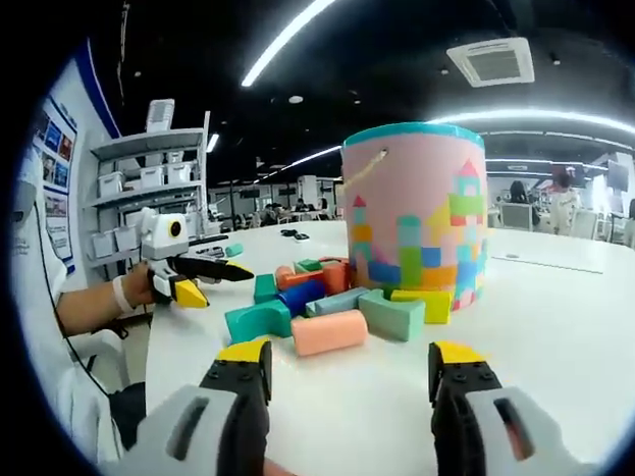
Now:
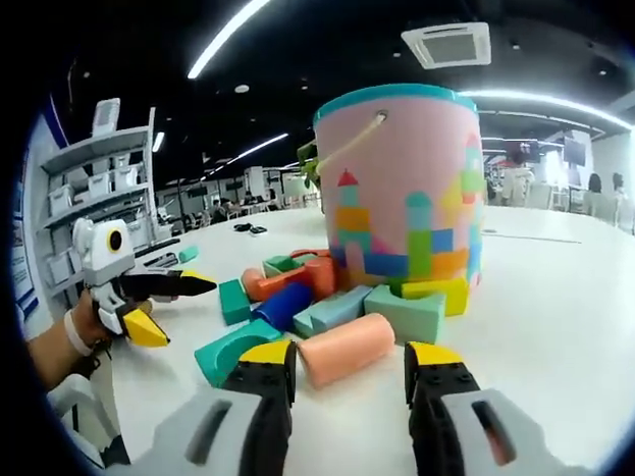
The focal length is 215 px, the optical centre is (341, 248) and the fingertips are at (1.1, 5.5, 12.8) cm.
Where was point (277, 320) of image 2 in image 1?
[292, 303]
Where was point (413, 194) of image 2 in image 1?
[406, 215]
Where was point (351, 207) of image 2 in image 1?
[360, 224]
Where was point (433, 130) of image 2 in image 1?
[424, 163]
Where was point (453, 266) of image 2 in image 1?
[440, 280]
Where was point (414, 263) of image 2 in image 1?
[405, 274]
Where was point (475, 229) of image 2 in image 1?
[467, 250]
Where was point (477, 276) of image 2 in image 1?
[471, 294]
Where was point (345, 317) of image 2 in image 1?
[338, 308]
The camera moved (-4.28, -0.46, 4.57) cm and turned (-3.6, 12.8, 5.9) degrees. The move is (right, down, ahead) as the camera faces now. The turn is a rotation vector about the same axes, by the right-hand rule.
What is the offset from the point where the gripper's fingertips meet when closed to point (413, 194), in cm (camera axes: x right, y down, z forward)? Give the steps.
In image 1: (406, 215)
Lens distortion: small
With the camera's turn undone = (406, 215) rotated by (3.6, -12.8, -5.9) degrees = (352, 199)
Shift in x = 352 - 413 = -61 px
Pixels from centre = 352 - 341 = 11 px
Depth = (focal length * move right - pixels from centre * move ahead) / shift = (215 * (-4.28) - 11 * 4.57) / (-61) = (-920.2 - 50.27) / (-61) = -970.47 / (-61) = 15.9 cm
Right of the camera ≈ 5.7 cm
Down from the camera ≈ -4.3 cm
From the fingertips = (right, down, depth) - fingertips = (5.7, -4.3, 15.9) - (1.1, 5.5, 12.8) = (4.6, -9.8, 3.1) cm
Between the fingers? no
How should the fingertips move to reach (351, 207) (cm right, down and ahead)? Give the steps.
In image 1: (360, 224)
Lens distortion: small
With the camera's turn undone = (360, 224) rotated by (3.6, -12.8, -5.9) degrees = (308, 211)
Shift in x = 308 - 351 = -43 px
Pixels from centre = 308 - 341 = -33 px
Depth = (focal length * move right - pixels from centre * move ahead) / shift = (215 * (-4.28) - (-33) * 4.57) / (-43) = (-920.2 - (-150.81)) / (-43) = -769.39 / (-43) = 17.9 cm
Right of the camera = (x - centre x) * depth / focal length = (351 - 341) * 17.9 / 215 = 0.8 cm
Down from the camera = (y - centre y) * depth / focal length = (207 - 248) * 17.9 / 215 = -3.4 cm
From the fingertips = (right, down, depth) - fingertips = (0.8, -3.4, 17.9) - (1.1, 5.5, 12.8) = (-0.3, -8.9, 5.1) cm
Between the fingers? no
